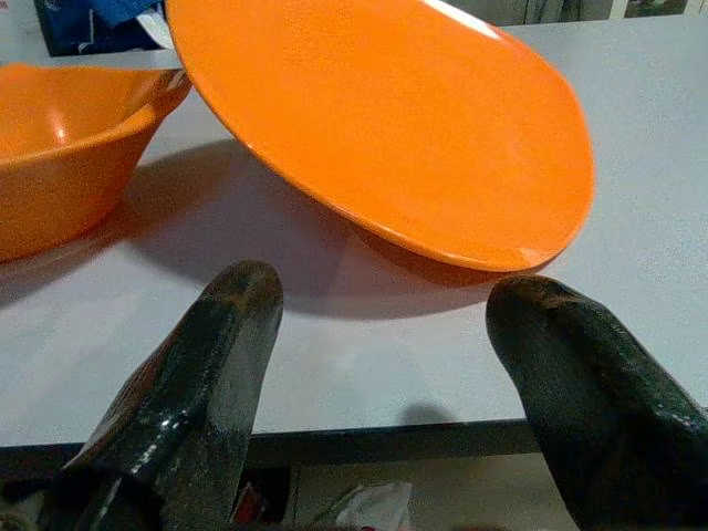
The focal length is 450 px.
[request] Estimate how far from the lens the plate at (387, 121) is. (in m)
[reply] The depth is 0.195 m.
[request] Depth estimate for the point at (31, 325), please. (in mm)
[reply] 153 mm.
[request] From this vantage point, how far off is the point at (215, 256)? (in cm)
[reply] That's 17.9 cm.
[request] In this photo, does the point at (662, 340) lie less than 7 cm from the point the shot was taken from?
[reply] no
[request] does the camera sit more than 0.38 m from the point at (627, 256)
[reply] no
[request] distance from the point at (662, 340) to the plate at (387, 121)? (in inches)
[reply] roughly 5.1 in
